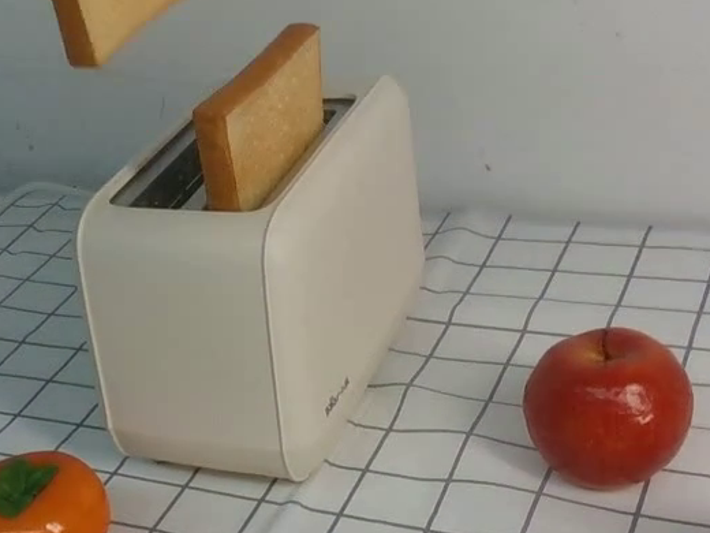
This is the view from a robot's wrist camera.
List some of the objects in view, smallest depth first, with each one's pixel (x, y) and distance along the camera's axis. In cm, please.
1. red apple: [605, 407], 60.2 cm
2. bread slice: [260, 125], 61.8 cm
3. white toaster: [234, 342], 62.0 cm

